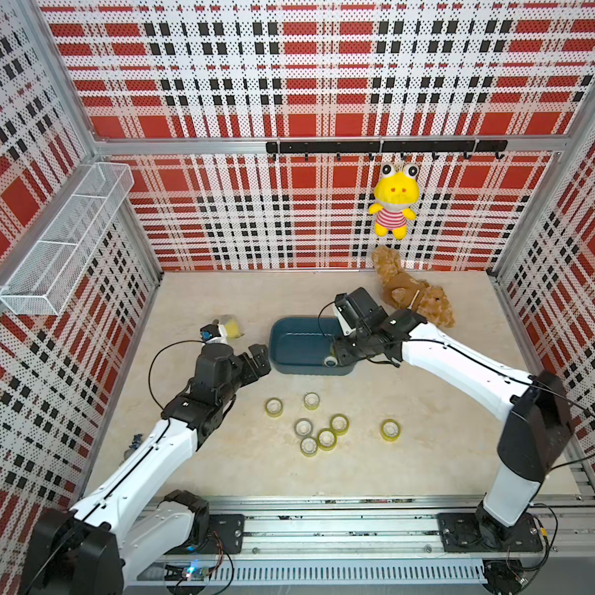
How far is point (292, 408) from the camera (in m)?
0.93
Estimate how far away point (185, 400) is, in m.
0.61
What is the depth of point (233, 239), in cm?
120.5
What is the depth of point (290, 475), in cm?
83.4
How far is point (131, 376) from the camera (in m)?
1.00
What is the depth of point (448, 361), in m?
0.53
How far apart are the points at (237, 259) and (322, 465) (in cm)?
73.8
